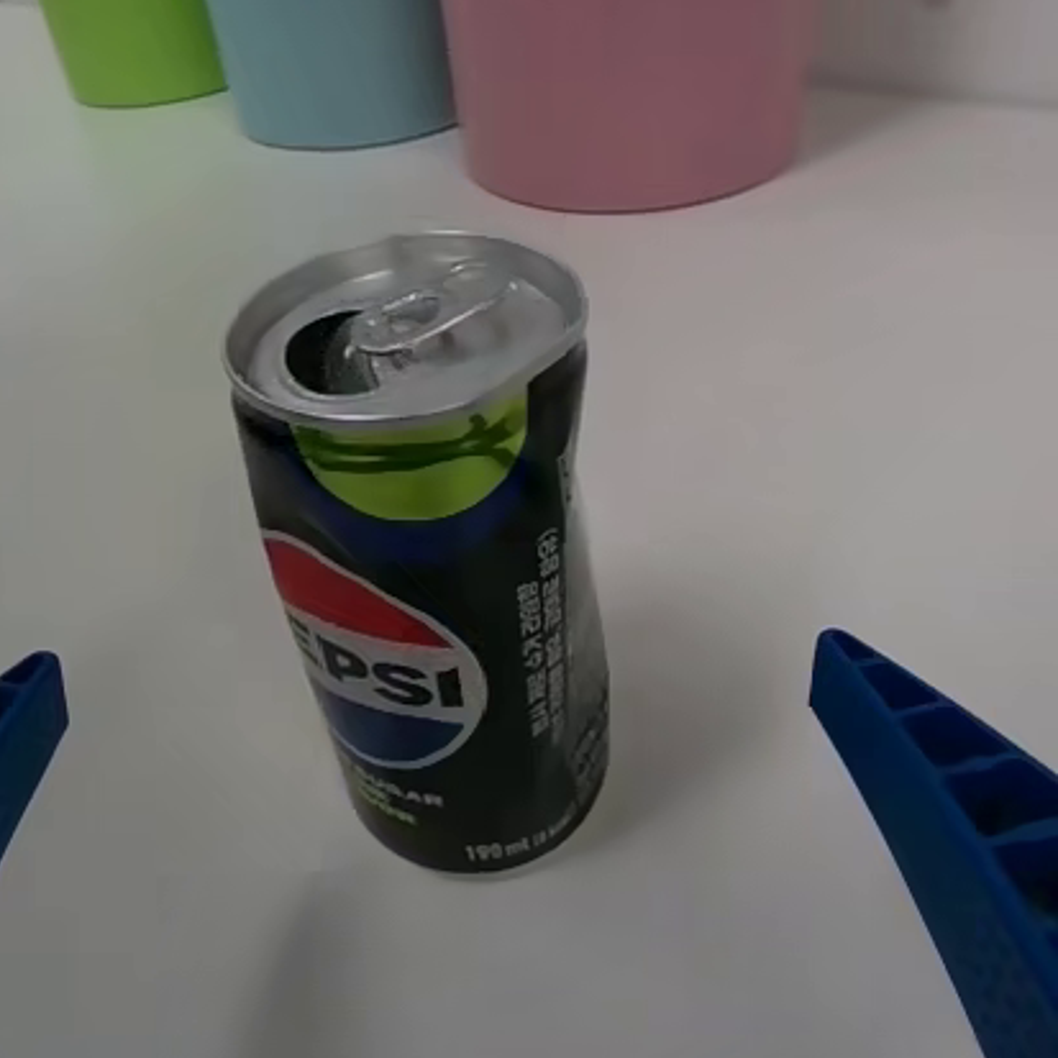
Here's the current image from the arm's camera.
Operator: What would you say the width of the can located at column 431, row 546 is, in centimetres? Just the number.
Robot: 4.7
